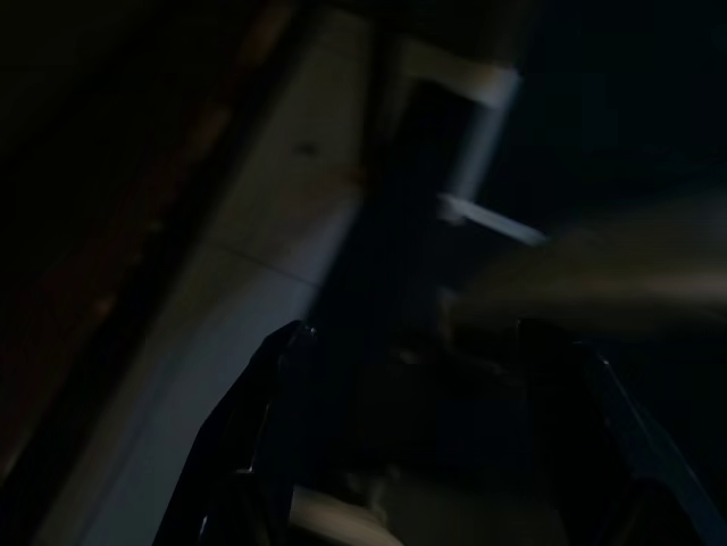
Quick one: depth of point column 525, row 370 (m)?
About 0.095m
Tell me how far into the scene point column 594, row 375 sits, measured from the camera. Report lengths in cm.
About 7.9cm
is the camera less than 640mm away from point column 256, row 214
No
